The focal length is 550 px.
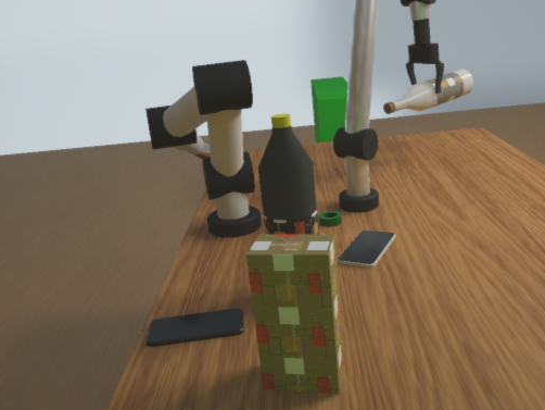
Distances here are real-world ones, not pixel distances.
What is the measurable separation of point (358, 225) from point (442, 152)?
0.62m

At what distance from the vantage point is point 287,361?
0.70m

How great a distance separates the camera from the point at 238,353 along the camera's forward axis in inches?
31.80

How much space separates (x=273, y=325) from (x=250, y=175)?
56.2cm

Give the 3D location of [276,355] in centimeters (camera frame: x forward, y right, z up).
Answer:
(70.3, 0.5, -19.0)

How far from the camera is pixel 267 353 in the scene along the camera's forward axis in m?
0.70

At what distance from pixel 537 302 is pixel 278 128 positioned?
481mm

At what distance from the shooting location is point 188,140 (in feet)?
4.12

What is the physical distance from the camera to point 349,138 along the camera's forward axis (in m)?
1.25

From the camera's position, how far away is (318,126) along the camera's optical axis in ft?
9.66

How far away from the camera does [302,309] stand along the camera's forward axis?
671 mm

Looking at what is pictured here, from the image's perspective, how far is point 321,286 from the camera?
654 millimetres

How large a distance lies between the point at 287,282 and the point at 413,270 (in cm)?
40.9

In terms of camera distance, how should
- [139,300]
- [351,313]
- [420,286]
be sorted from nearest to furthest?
[351,313], [420,286], [139,300]

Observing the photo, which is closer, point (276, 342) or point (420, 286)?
point (276, 342)

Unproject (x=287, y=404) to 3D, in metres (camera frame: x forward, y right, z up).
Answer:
(0.695, 0.018, -0.249)

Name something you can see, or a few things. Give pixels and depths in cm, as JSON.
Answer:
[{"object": "bottle", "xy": [428, 94], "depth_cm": 149.9}, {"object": "phone", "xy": [195, 327], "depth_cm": 87.2}]

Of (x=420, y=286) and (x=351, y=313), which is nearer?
(x=351, y=313)
